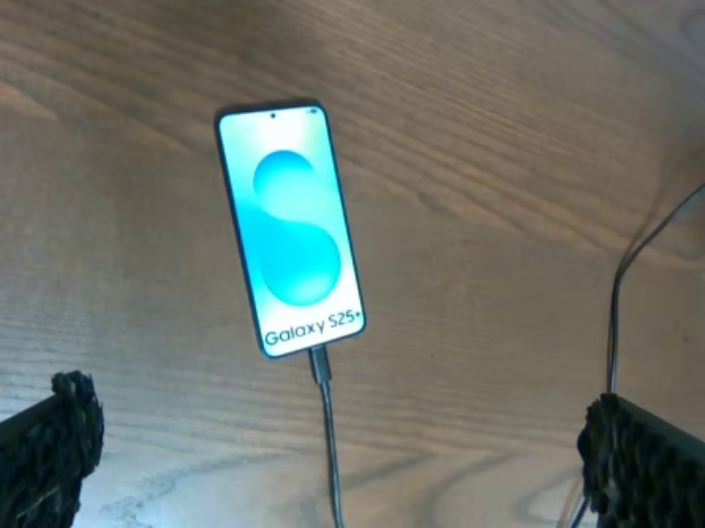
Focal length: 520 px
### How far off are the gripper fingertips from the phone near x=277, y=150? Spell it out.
Two hundred fifty-four millimetres.

